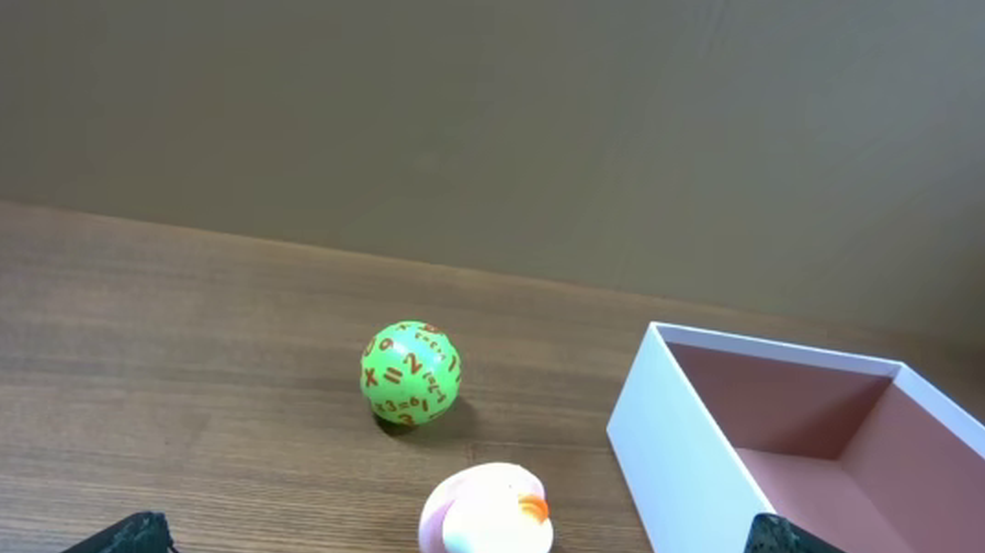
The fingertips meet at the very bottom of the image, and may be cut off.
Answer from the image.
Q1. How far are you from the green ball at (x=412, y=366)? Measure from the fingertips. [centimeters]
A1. Close to 25.9 centimeters.

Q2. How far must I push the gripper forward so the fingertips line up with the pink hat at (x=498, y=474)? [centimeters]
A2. 16.2 centimeters from the fingertips.

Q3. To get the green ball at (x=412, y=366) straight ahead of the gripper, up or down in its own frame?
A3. It's down in the gripper's frame.

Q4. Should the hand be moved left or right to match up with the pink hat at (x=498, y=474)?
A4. Right, judging by the image.

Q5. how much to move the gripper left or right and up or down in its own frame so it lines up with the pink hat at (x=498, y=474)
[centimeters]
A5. Shift 1.8 centimeters to the right and 12.0 centimeters down.

